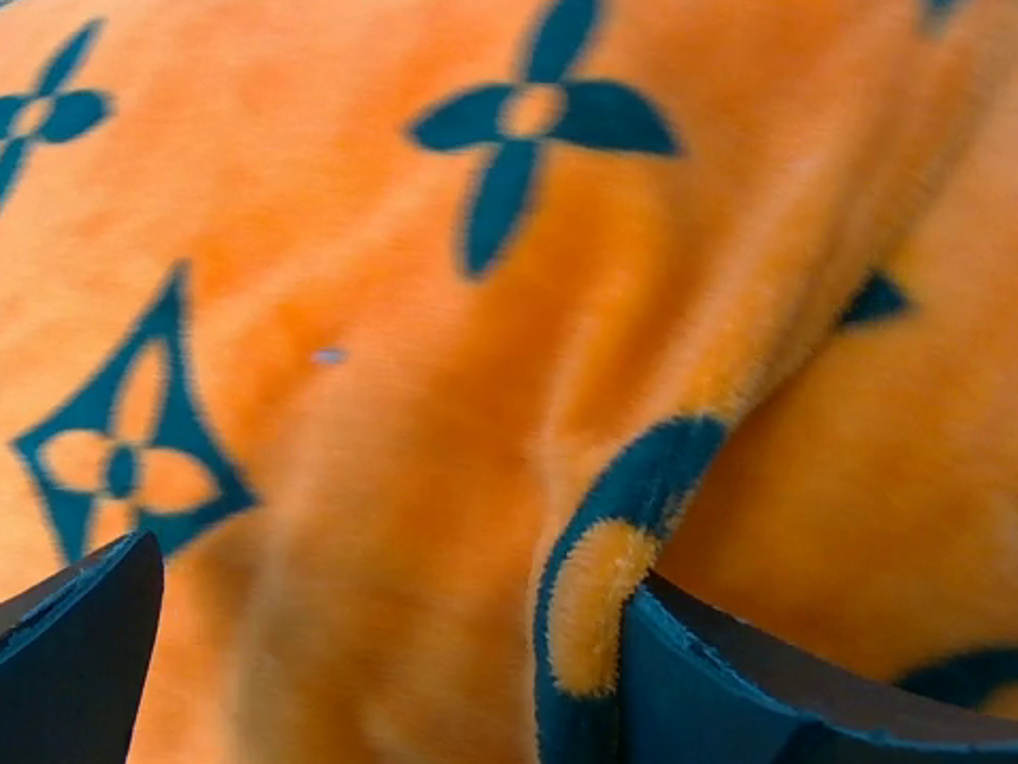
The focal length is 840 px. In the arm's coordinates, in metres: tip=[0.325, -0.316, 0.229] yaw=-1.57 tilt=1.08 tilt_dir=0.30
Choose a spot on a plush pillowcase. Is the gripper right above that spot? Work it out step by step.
Plush pillowcase: pixel (354, 356)
Going straight down, the gripper lands at: (366, 546)
Offset right in the picture ≈ -0.004 m
Offset up in the picture ≈ 0.035 m
Picture right, in the arm's axes = (cos(yaw), sin(yaw)) = (cos(-1.57), sin(-1.57)) = (0.001, -1.000)
Picture up, in the arm's axes = (-sin(yaw), cos(yaw)) = (1.000, 0.001)
Move = offset right × picture right + offset up × picture up = -0.004 × (0.001, -1.000) + 0.035 × (1.000, 0.001) = (0.035, 0.004) m
Goal = tip + move = (0.325, -0.316) + (0.035, 0.004) = (0.360, -0.312) m
Distance to move = √(0.035² + 0.004²) = 0.035 m
Lined up (within 0.02 m)? 0.035 ≥ 0.02, so no
